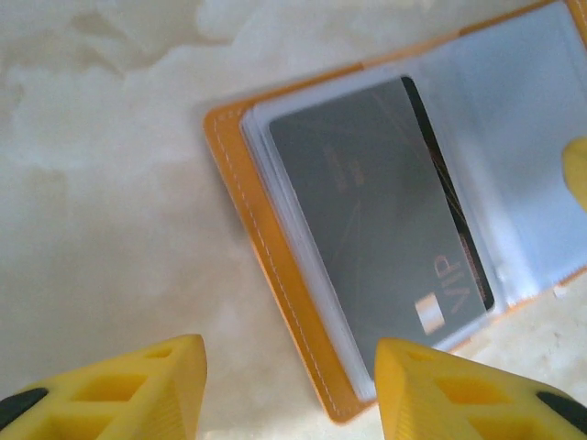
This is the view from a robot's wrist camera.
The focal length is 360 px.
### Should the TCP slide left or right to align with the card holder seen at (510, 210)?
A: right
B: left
A

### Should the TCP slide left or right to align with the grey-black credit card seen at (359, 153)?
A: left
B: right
B

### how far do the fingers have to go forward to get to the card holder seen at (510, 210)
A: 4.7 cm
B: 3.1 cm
A

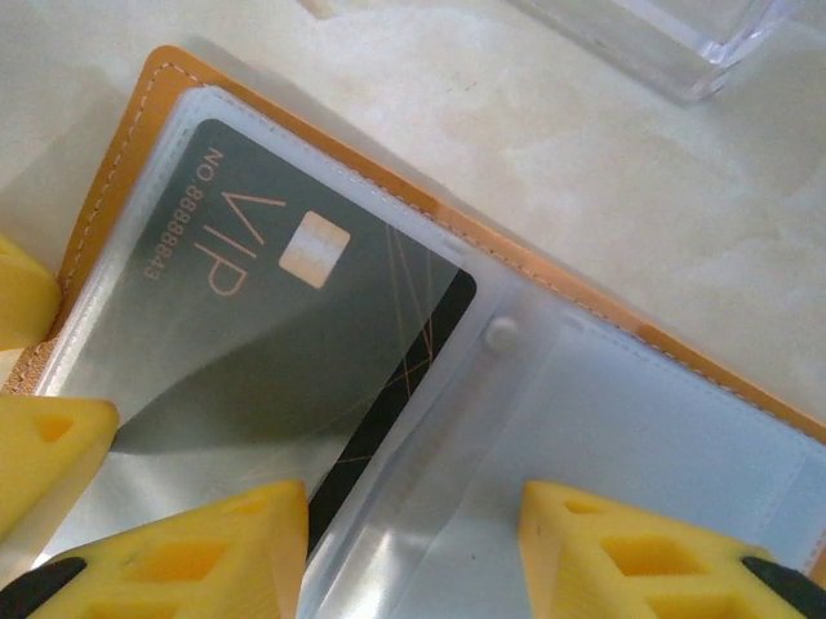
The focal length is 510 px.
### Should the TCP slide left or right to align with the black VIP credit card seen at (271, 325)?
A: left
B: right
A

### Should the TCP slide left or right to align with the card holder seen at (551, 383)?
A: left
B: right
B

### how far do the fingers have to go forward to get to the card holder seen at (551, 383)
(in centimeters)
0.7 cm

